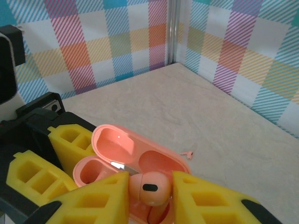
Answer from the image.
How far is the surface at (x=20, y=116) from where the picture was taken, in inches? Around 5.2 in.
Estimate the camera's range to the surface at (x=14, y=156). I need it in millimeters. Around 99 mm.
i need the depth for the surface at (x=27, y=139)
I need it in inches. Around 4.8 in.
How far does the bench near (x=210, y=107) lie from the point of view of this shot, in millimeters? Around 606 mm.
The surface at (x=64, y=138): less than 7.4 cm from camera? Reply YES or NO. NO.
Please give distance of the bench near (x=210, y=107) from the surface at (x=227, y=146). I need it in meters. Around 0.161 m.
